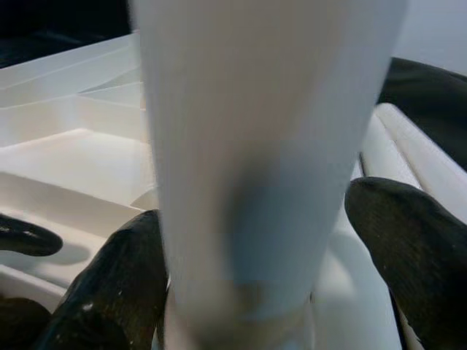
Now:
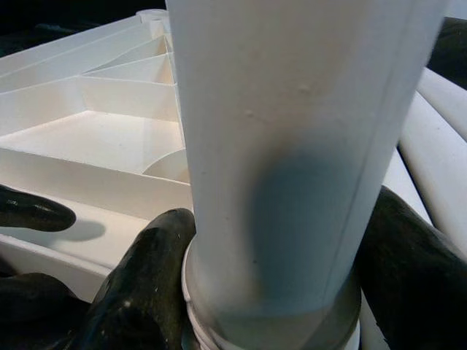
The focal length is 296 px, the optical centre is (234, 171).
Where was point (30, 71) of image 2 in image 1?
[26, 86]
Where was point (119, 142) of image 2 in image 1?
[106, 165]
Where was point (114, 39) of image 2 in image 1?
[113, 59]
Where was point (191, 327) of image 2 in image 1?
out of view
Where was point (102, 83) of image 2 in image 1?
[96, 105]
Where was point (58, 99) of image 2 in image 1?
[51, 117]
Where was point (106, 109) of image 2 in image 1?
[97, 130]
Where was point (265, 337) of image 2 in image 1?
out of view
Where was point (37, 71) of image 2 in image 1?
[33, 86]
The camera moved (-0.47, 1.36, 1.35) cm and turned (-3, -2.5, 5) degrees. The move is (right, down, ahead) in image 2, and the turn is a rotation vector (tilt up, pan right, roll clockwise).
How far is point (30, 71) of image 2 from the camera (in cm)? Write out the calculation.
Match in image 1: (26, 86)
Lens distortion: small
Without the rotation = (26, 86) rotated by (3, 2.5, -5) degrees = (35, 90)
Shift in y = 90 - 71 = 19 px
Pixels from centre = 90 - 171 = -81 px
Depth = (focal length · move down - pixels from centre · move ahead) / shift = (296 · 1.36 - (-81) · 1.35) / 19 = (402.56 - (-109.35)) / 19 = 511.91 / 19 = 26.9 cm
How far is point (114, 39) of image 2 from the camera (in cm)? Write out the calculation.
Match in image 1: (113, 59)
Lens distortion: small
Without the rotation = (113, 59) rotated by (3, 2.5, -5) degrees = (116, 54)
Shift in y = 54 - 39 = 15 px
Pixels from centre = 54 - 171 = -117 px
Depth = (focal length · move down - pixels from centre · move ahead) / shift = (296 · 1.36 - (-117) · 1.35) / 15 = (402.56 - (-157.95)) / 15 = 560.51 / 15 = 37.4 cm
